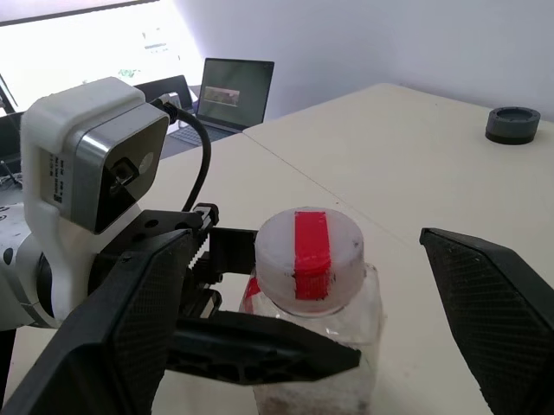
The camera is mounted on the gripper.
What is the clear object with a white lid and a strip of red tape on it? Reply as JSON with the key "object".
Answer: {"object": "bottle"}
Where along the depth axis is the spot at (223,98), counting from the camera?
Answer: Roughly 1003 mm.
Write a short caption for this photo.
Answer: Robot gripper beside a capped bottle
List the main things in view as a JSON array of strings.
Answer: ["clear bottle with a white cap", "robot gripper", "camera", "black cable", "laptop", "table", "round black object"]
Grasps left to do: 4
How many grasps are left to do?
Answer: 4 grasps
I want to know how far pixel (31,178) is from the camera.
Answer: Roughly 115 mm.
